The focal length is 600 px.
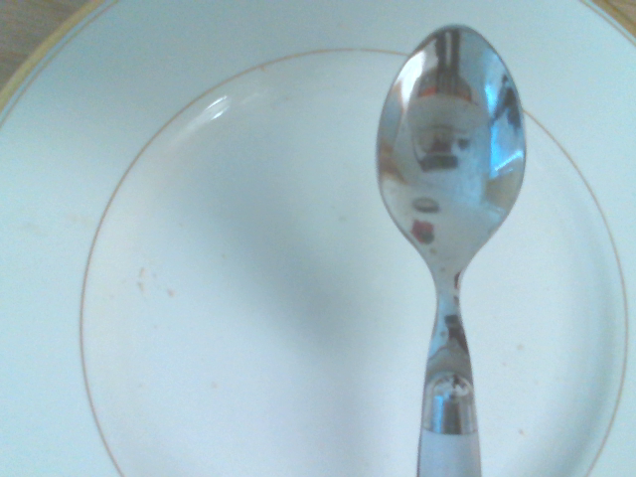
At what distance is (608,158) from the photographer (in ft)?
0.659

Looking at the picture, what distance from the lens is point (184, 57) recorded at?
195 millimetres

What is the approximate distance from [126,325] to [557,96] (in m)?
0.158

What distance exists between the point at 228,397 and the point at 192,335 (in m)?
0.023

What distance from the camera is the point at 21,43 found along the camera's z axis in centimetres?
19.7

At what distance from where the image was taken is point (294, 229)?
0.197 metres

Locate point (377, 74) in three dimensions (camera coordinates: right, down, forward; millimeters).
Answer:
(19, -53, 202)

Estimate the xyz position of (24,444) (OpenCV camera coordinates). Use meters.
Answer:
(-0.086, 0.062, 0.177)

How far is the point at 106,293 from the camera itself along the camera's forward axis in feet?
0.631

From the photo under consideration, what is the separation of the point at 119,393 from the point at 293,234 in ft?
0.242

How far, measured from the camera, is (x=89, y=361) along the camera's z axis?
0.189m

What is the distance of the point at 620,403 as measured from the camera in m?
0.196

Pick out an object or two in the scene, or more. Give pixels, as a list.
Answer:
- bowl (449, 128)

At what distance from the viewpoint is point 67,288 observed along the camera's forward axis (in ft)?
0.616

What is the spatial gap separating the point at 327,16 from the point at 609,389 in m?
0.152
